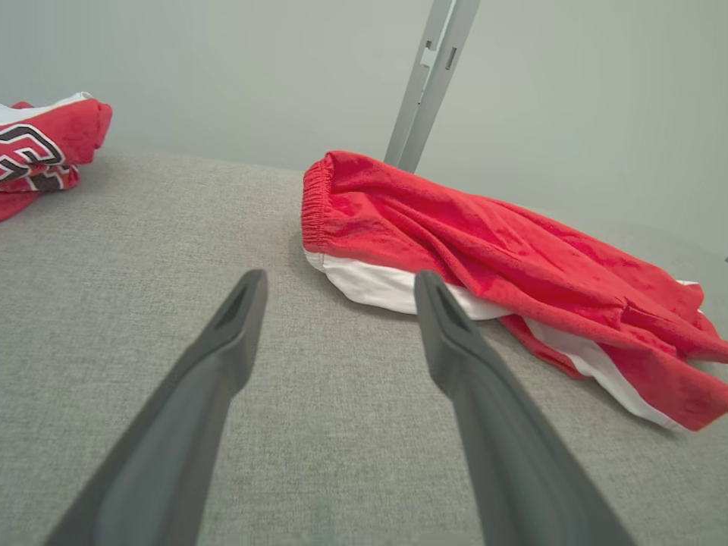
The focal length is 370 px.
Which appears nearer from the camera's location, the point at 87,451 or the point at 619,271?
the point at 87,451

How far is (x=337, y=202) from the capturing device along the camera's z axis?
0.857ft

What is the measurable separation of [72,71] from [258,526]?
2.328 ft

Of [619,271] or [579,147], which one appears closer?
[619,271]

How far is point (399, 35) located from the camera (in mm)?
605

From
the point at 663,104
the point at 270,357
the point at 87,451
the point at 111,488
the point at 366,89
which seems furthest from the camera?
the point at 663,104

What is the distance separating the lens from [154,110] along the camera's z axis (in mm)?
591

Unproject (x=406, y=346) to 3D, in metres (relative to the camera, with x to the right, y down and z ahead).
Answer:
(0.026, 0.047, 0.241)

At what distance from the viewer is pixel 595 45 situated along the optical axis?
679 millimetres

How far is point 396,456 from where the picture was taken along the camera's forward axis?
0.189 meters

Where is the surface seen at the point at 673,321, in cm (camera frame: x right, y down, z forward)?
(20.6, 3.2, 26.3)

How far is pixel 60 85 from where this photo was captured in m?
0.531

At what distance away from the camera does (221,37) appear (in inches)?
21.60

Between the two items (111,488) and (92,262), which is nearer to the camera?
(111,488)

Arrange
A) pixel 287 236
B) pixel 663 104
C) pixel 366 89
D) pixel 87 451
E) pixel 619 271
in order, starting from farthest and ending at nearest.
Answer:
pixel 663 104, pixel 366 89, pixel 619 271, pixel 287 236, pixel 87 451

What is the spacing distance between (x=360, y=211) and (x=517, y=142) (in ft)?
2.164

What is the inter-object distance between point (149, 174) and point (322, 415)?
0.279 metres

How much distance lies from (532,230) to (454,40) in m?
0.504

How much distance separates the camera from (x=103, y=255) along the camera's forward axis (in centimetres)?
22.8

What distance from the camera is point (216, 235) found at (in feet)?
0.900

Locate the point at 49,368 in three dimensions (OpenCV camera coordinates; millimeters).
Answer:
(-155, 48, 166)

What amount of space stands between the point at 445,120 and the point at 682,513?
66.2 centimetres

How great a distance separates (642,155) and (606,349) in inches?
32.20
